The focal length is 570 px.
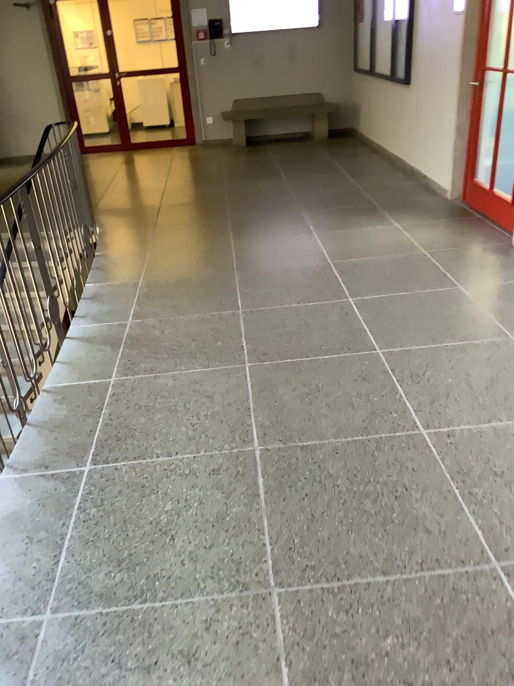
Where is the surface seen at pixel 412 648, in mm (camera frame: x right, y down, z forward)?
(421, 842, 1532)

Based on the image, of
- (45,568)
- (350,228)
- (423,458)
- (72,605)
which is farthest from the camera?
(350,228)

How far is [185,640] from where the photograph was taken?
1604mm

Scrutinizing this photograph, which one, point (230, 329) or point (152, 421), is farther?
point (230, 329)

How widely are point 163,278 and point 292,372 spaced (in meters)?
1.65

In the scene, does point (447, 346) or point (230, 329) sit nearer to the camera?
point (447, 346)

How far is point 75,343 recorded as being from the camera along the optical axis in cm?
331

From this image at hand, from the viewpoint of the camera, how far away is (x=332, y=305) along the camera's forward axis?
3.48 metres

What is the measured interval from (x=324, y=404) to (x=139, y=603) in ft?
3.87

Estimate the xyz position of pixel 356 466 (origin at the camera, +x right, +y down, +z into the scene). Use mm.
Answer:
(386, 503, 2189)

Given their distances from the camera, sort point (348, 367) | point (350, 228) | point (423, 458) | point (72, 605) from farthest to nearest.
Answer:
1. point (350, 228)
2. point (348, 367)
3. point (423, 458)
4. point (72, 605)

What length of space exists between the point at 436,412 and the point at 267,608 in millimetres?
1170

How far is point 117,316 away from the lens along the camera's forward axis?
3602mm

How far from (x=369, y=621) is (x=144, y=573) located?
0.71 meters

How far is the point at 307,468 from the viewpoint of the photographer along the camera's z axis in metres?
2.20

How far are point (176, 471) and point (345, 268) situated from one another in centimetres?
224

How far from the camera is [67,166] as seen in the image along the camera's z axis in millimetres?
3873

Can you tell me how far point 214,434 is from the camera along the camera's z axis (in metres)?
2.44

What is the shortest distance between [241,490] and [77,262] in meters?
2.24

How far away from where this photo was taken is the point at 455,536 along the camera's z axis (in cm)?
185

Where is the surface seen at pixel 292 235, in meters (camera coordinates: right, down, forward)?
(0.30, -0.82, 4.69)

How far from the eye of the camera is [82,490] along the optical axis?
2.19m

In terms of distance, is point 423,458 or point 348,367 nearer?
point 423,458
